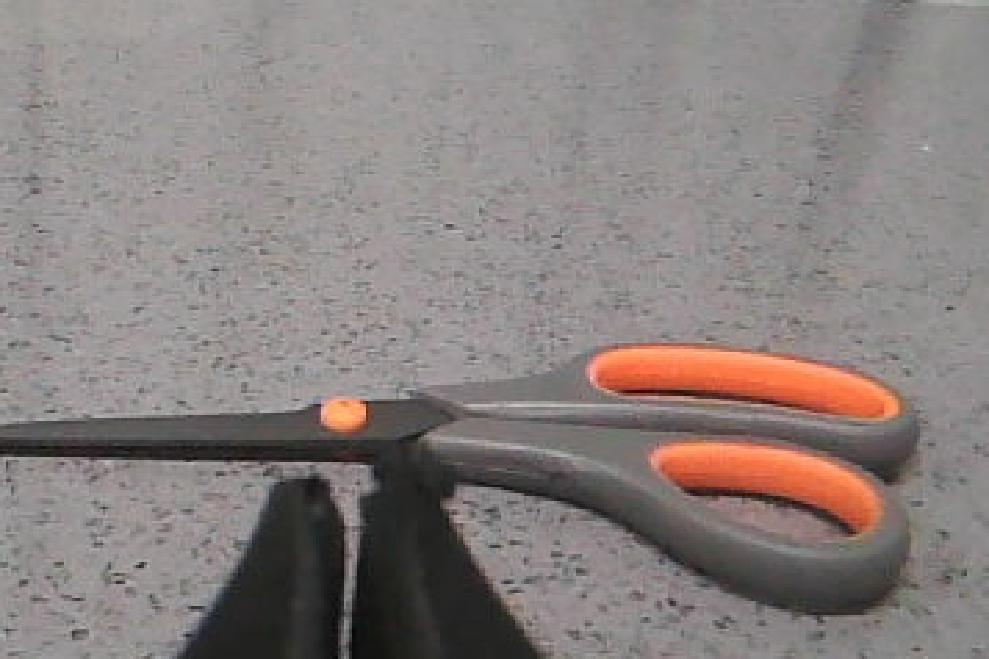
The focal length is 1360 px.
In the direction the gripper is pointing, how far off is the scissors located at column 624, row 430?
1. 154 mm
2. 96 mm
3. 248 mm
1.
left or right of the gripper, the scissors located at column 624, row 430?
1. left
2. right
2.
